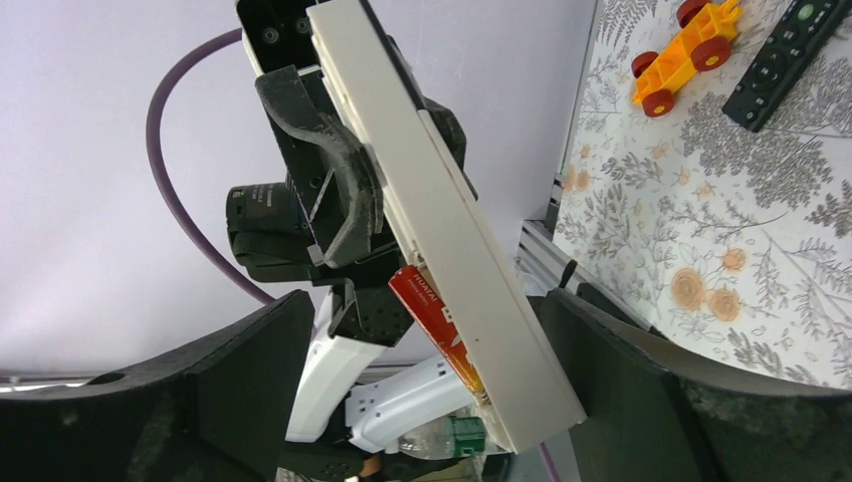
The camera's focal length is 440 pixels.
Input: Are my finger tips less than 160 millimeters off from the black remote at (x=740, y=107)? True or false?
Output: false
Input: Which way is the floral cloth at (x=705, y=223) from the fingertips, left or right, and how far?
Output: 24.6 centimeters to the right
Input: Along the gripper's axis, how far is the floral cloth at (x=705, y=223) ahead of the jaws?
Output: 18.0 centimeters
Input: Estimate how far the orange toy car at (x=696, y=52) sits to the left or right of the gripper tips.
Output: 22.3 centimeters to the right
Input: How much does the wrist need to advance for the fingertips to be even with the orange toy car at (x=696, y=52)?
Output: 27.2 centimeters
